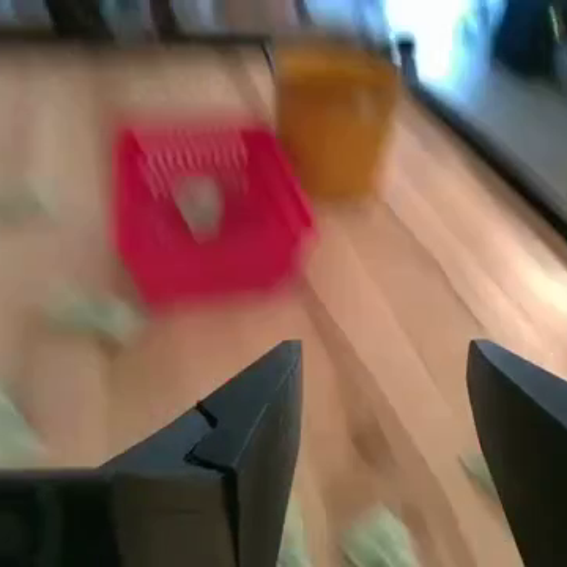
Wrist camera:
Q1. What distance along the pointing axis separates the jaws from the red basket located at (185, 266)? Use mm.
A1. About 177 millimeters, forward only.

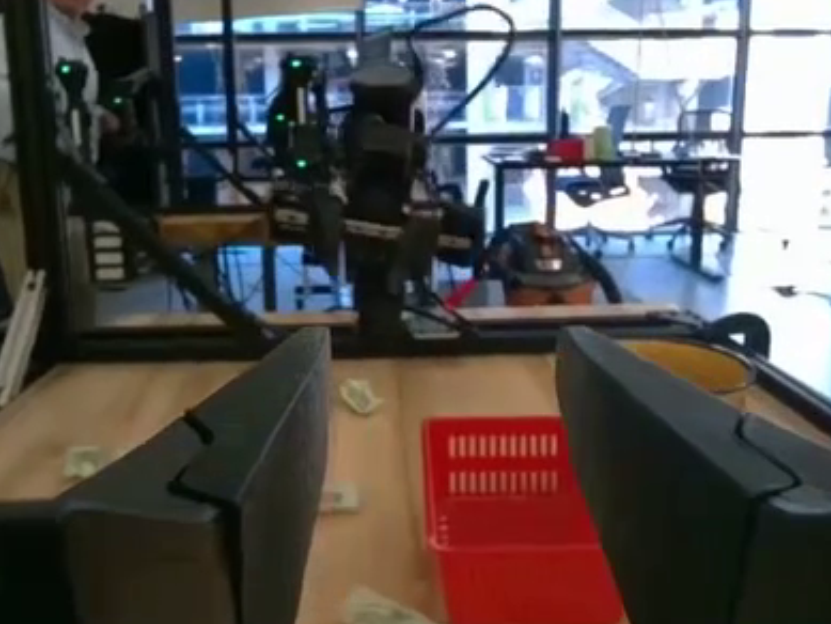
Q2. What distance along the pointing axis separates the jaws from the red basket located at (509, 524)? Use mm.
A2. About 259 millimeters, forward only.

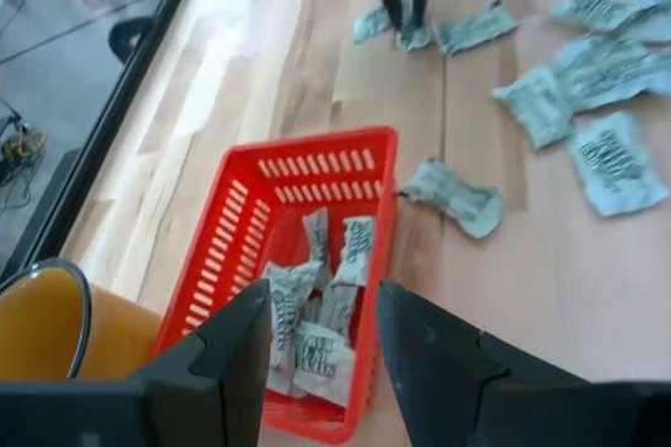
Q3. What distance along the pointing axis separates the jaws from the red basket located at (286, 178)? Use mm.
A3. About 159 millimeters, forward only.

